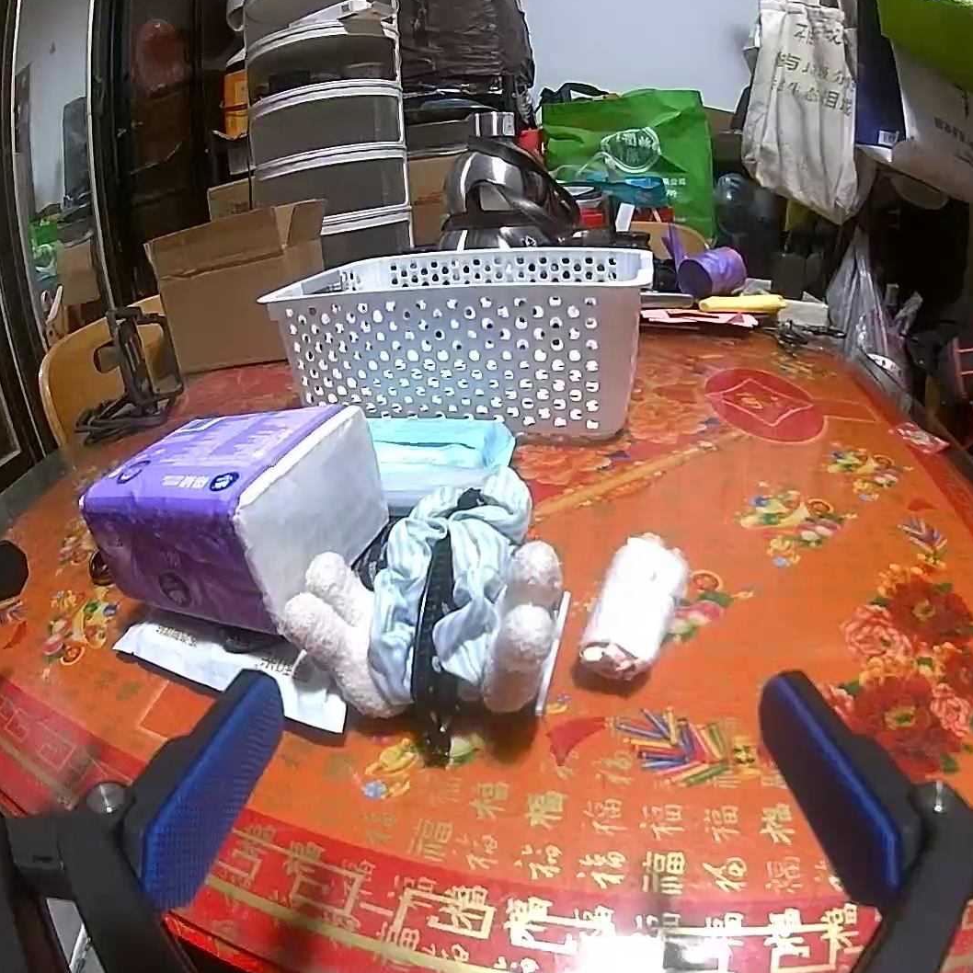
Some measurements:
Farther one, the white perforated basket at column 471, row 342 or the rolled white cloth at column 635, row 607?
white perforated basket

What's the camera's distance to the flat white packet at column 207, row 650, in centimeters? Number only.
23.0

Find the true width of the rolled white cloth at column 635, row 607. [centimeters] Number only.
3.4

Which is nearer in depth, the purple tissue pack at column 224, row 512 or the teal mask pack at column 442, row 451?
purple tissue pack

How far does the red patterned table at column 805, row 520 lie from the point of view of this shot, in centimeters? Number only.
32.7

